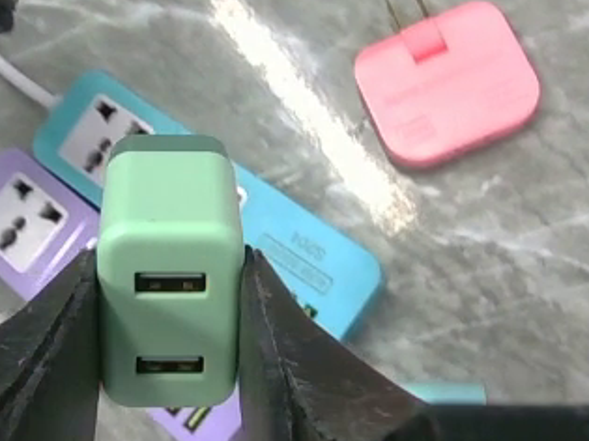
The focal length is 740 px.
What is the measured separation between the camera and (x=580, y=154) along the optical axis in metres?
0.312

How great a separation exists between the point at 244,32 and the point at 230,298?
0.771 ft

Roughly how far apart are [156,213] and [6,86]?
26.6 centimetres

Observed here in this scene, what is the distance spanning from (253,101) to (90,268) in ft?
0.708

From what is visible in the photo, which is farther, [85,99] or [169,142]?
[85,99]

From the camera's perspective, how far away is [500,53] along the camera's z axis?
1.005 feet

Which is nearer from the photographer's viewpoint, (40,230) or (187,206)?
(187,206)

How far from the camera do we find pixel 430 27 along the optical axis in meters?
0.313

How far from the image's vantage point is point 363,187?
32.2 centimetres

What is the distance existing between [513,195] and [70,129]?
0.619 ft

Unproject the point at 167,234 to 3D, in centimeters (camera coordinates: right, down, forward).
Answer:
(-2.2, 0.2, 12.5)

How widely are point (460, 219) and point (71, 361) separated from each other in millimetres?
246

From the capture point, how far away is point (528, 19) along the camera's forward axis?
32.4cm

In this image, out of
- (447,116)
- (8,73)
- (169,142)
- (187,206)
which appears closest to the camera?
(187,206)

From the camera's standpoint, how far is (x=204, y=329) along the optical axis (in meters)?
0.102

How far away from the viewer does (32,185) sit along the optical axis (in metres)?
0.311

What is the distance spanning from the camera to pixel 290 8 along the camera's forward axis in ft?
1.117

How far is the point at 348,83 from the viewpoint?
33.1 centimetres

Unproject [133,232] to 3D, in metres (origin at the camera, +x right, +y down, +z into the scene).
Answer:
(-0.028, 0.002, 0.125)

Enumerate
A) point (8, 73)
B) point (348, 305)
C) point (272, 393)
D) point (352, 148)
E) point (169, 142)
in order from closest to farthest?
1. point (272, 393)
2. point (169, 142)
3. point (348, 305)
4. point (352, 148)
5. point (8, 73)

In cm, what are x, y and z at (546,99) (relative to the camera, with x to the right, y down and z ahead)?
(10.4, -5.0, 31.8)

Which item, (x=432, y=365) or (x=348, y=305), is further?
(x=432, y=365)

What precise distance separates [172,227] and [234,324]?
2.0 cm
